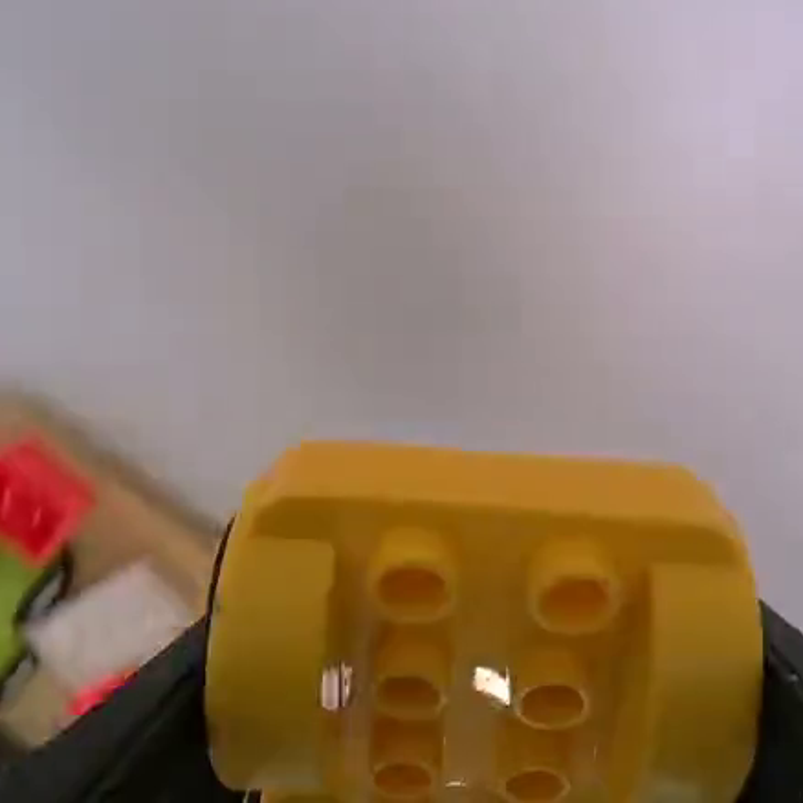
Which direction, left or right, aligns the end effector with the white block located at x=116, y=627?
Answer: I'm going with left.
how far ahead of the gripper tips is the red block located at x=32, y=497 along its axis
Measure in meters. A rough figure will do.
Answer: That'd be 0.13 m.
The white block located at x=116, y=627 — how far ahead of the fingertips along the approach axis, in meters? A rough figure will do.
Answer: Around 0.13 m forward.
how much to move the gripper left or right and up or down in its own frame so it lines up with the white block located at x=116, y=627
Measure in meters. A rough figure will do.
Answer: Go 0.14 m left and 0.13 m down.
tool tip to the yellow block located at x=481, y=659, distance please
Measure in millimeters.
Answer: 21 mm away.
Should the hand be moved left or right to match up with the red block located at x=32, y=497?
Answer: From what I can see, left.
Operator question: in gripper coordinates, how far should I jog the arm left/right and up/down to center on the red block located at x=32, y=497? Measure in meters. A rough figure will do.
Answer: Shift 0.15 m left and 0.07 m down.
